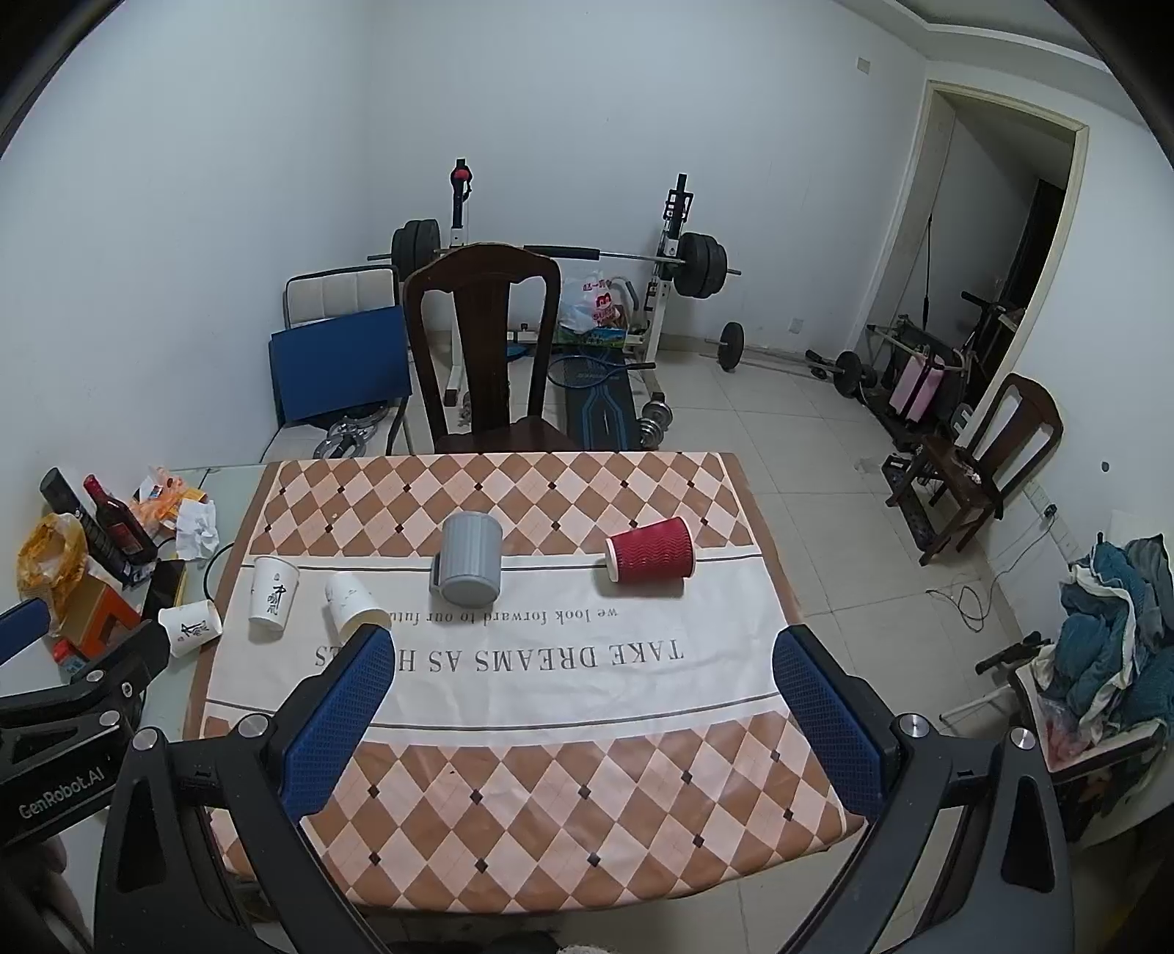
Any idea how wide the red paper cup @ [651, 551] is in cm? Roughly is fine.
8
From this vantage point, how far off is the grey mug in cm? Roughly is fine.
56
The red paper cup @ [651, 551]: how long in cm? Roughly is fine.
12
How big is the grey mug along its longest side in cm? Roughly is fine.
13
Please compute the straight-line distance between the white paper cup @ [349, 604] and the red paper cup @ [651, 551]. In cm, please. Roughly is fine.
40
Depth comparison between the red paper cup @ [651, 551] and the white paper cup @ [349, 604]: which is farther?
red paper cup
